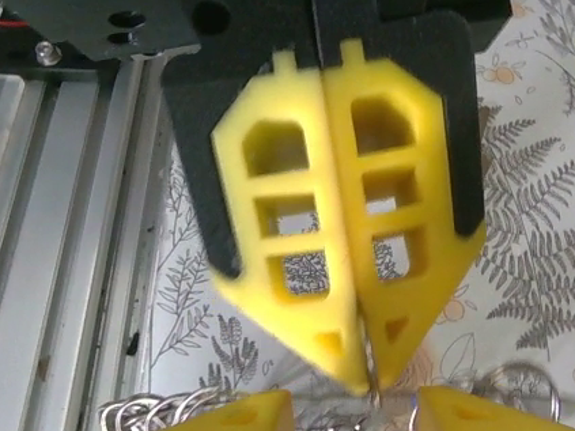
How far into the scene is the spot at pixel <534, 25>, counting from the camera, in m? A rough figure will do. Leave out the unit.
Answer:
0.33
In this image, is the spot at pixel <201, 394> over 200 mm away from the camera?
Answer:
yes
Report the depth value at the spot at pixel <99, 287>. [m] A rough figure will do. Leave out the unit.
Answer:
0.27
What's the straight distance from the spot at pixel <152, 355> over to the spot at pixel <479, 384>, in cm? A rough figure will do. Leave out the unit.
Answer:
15
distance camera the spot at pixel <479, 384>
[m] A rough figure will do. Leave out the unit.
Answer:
0.24
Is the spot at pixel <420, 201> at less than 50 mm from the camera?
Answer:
no
